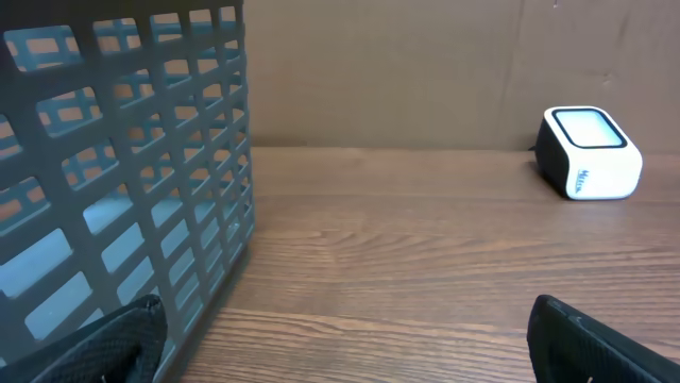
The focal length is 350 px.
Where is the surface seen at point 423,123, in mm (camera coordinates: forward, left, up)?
(599, -142, 119)

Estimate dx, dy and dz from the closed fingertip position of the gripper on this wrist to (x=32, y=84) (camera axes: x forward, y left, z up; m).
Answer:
(0.019, 0.102, 0.070)

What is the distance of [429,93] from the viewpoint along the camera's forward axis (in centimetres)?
57.2

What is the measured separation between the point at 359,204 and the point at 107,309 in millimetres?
332

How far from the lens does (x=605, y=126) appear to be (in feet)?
1.515

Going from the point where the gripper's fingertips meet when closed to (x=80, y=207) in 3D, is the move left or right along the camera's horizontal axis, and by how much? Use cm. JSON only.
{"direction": "left", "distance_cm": 10.6}

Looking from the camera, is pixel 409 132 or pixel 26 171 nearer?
pixel 26 171

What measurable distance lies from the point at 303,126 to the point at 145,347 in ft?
1.870

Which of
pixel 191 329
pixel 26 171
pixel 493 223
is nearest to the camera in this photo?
pixel 26 171

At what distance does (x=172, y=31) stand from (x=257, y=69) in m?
0.431

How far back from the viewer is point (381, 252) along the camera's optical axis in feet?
1.234

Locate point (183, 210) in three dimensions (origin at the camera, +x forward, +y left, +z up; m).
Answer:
(0.215, 0.099, -0.011)

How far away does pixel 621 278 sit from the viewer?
330 mm

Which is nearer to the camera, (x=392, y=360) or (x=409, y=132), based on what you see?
(x=392, y=360)

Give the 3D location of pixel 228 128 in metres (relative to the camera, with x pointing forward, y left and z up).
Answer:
(0.263, 0.086, 0.049)

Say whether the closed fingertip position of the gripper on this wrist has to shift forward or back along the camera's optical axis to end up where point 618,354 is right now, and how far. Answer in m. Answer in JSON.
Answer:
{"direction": "back", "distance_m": 0.032}

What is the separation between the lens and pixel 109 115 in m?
0.149

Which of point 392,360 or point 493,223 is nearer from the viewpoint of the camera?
point 392,360

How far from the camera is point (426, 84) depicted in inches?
22.29

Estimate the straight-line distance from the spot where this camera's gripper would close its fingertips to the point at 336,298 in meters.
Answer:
0.236

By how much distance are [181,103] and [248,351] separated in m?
0.196

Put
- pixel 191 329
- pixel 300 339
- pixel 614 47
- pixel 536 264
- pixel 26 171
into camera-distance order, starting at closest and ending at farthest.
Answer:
pixel 26 171
pixel 191 329
pixel 300 339
pixel 536 264
pixel 614 47

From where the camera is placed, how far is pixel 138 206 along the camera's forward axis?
17.4 centimetres

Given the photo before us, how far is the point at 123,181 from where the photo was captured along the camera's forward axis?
0.161m

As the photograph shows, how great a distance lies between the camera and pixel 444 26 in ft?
1.708

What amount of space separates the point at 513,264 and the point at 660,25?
1.416 feet

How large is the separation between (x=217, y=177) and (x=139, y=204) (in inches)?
3.28
